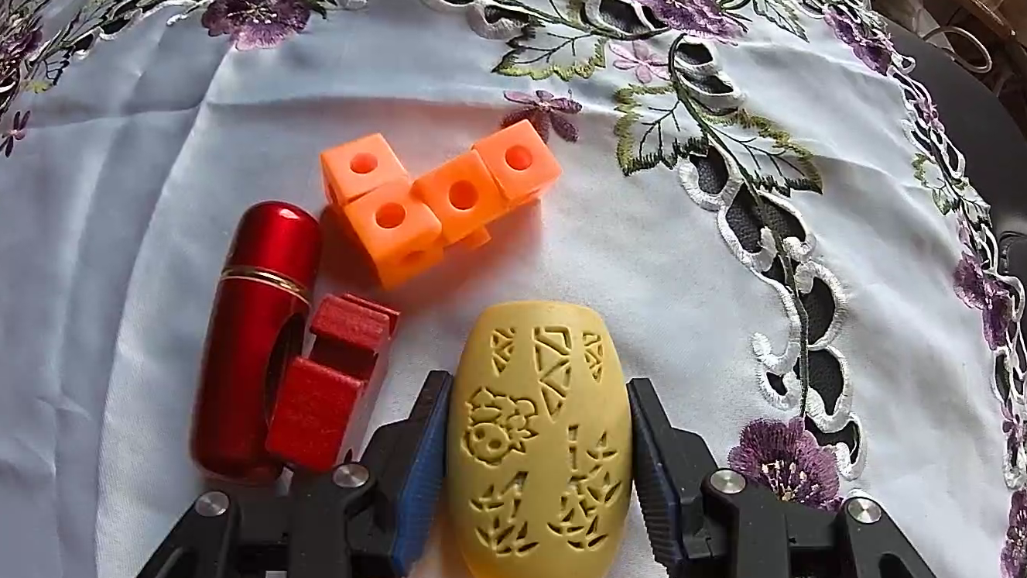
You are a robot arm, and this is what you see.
Q1. Measured horizontally, which side edge of the photo is a longer distance from the red block at (315, 404): left or right?
A: right
B: left
A1. A

Q2. Held up as a printed transparency and seen from its reverse side, which side of the orange block at (461, 191) would the red cylinder at (259, 314) be on, right or left?
A: right
B: left
A2. A

Q3. Sweeping across the image from its left edge, which of the red cylinder at (259, 314) or the orange block at (461, 191) would the gripper draw level with first?
A: the red cylinder
B: the orange block
A3. A

Q4. Trimming the picture strip by strip from its bottom, does the red block at (315, 404) survive longer than the orange toy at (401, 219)?
A: yes
B: no
A4. B

Q5. If the image is covered over from the bottom upward, is the red block at (315, 404) hidden before the orange toy?
A: yes
B: no
A5. A

